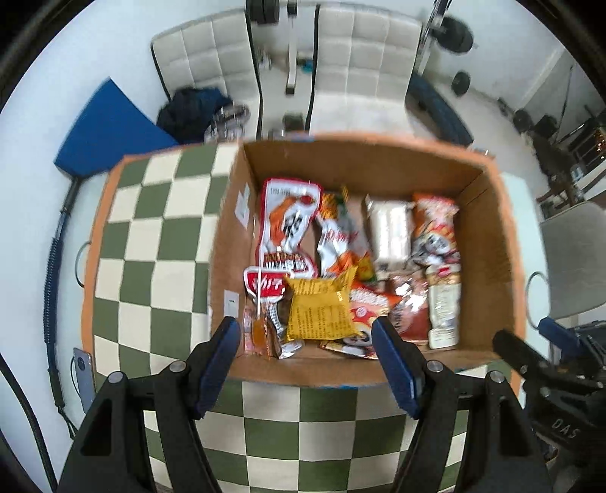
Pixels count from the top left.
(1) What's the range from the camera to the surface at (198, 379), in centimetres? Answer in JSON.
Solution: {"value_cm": 7.0}
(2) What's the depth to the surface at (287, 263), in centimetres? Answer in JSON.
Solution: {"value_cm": 29.2}
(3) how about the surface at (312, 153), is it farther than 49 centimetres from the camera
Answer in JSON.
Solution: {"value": false}
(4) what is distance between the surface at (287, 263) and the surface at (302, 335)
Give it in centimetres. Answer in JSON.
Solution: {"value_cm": 9.3}
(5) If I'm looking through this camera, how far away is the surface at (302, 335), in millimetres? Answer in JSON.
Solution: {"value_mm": 242}
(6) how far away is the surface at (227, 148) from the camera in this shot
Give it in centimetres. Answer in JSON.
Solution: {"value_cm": 36.6}
